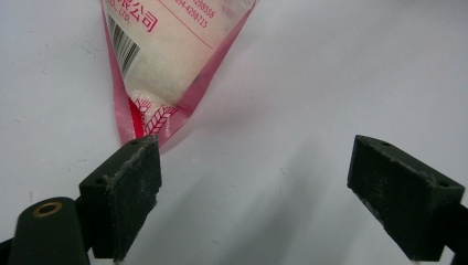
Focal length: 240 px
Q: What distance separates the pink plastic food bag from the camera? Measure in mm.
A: 119 mm
